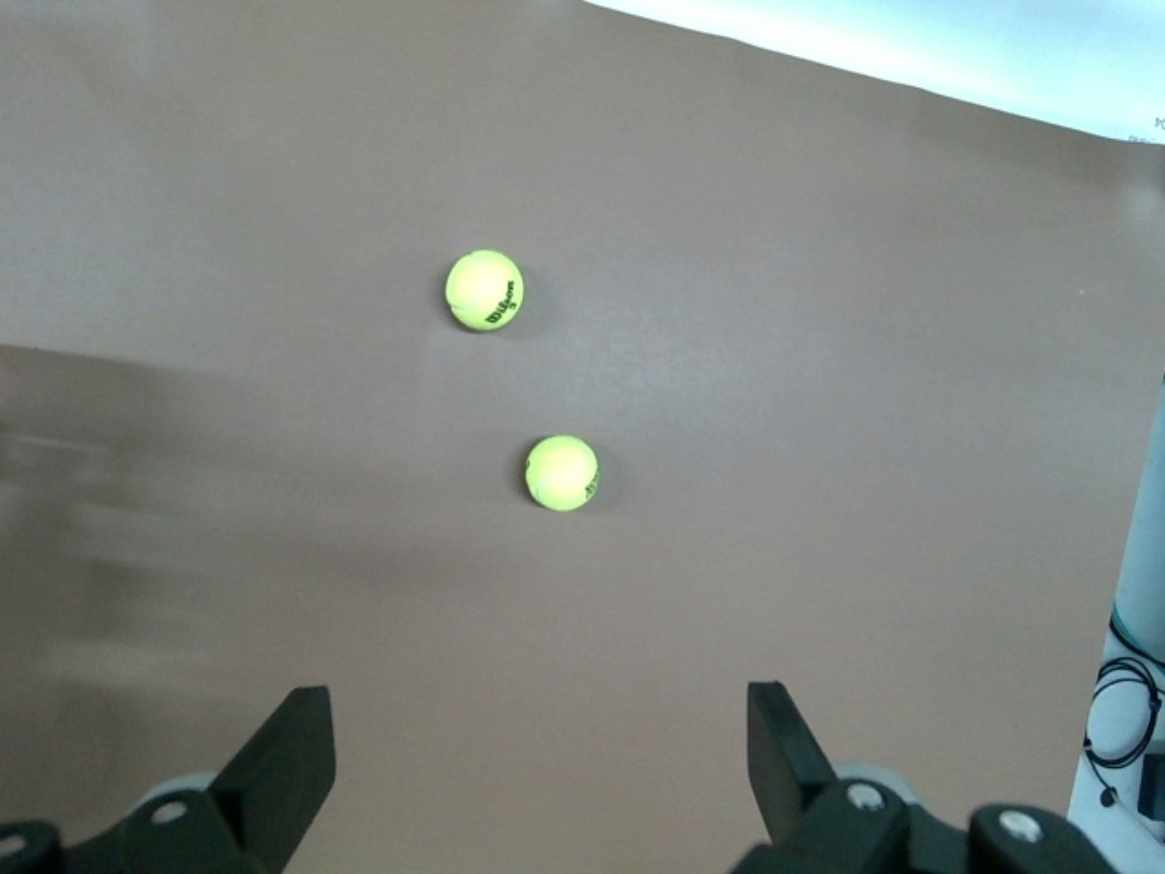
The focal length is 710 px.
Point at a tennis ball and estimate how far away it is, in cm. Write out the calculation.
Position in the image: (483, 286)
Edges: (485, 250), (485, 330)
Apparent span = 330 - 250 = 80 px
Actual span ≈ 6.8 cm
Distance from the camera = focal length × actual span / apparent span = 710 × 6.8 / 80 = 60.4 cm
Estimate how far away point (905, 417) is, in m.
0.718
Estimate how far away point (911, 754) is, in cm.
74.6
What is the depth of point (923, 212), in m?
0.705
